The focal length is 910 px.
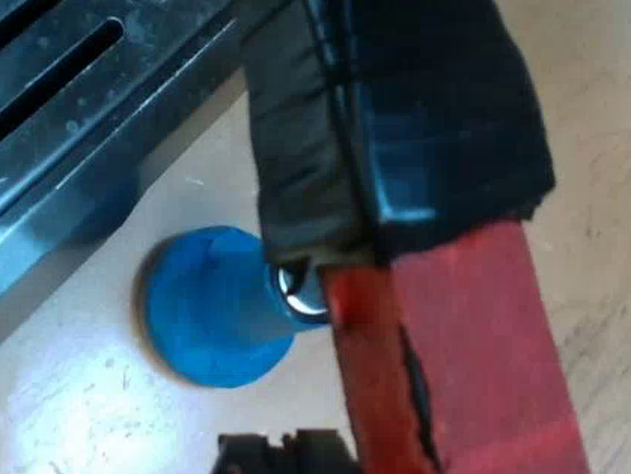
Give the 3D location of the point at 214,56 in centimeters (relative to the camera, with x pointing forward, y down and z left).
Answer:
(24.7, -4.8, 2.7)

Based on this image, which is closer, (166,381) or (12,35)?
(12,35)

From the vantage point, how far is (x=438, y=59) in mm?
100

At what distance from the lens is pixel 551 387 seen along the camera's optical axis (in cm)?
9.9

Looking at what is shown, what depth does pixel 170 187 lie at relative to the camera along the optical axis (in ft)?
0.955

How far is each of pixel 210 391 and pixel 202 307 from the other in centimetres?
3.6

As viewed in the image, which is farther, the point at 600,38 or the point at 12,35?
the point at 600,38

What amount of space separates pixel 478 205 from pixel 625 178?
30.8 cm

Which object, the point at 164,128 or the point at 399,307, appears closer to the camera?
the point at 399,307

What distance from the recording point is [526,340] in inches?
3.88

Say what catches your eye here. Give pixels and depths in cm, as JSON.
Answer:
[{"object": "wooden table", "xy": [71, 471], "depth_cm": 26.0}, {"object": "blue tamper", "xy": [214, 306], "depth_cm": 25.7}]

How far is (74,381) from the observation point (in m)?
0.265

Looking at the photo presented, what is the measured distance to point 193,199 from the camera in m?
0.294

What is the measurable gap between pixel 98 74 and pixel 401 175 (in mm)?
152

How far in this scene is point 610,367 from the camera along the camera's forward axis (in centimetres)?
36.3

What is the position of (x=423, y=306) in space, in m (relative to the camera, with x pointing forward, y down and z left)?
(0.094, 0.007, -0.011)

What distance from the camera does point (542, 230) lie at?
360 mm
